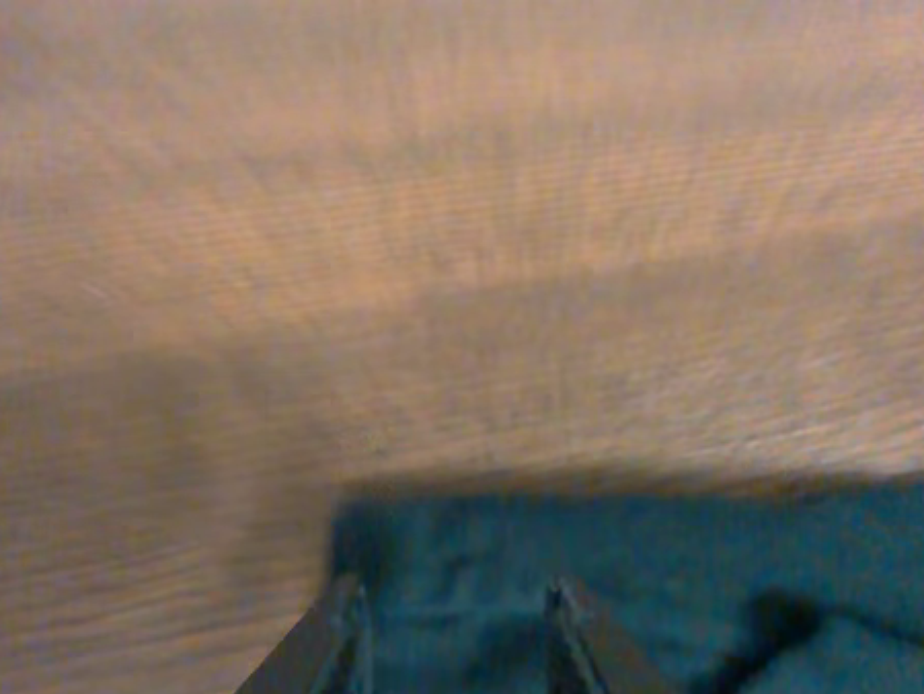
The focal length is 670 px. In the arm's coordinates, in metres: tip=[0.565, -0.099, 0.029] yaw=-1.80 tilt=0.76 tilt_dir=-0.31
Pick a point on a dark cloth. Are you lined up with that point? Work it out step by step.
Dark cloth: pixel (894, 608)
Where the gripper would land if lowered straight down: (444, 599)
Gap right in the picture ~ 0.092 m
Gap up in the picture ~ -0.001 m
Picture right, in the arm's axes = (cos(yaw), sin(yaw)) = (cos(-1.80), sin(-1.80)) = (-0.227, -0.974)
Picture up, in the arm's axes = (-sin(yaw), cos(yaw)) = (0.974, -0.227)
Move = gap right * picture right + gap up * picture up = 0.092 * (-0.227, -0.974) + (-0.001) * (0.974, -0.227) = (-0.022, -0.089) m
New position = tip + move = (0.565, -0.099) + (-0.022, -0.089) = (0.543, -0.188) m
Length of the move = sqrt((-0.022)**2 + (-0.089)**2) = 0.092 m
Lined up (within 0.02 m)? 0.092 >= 0.02, so no
